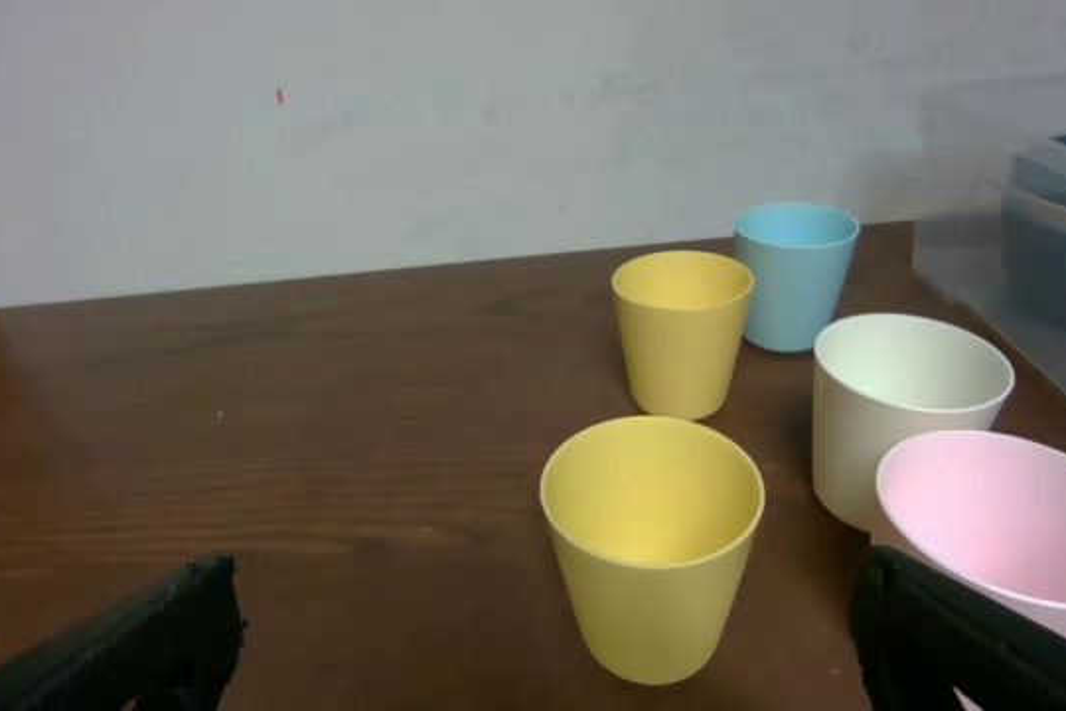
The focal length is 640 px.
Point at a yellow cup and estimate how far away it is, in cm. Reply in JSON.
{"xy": [652, 544], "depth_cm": 27.9}
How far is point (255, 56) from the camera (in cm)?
51.4
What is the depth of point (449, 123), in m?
0.543
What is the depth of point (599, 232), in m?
0.596
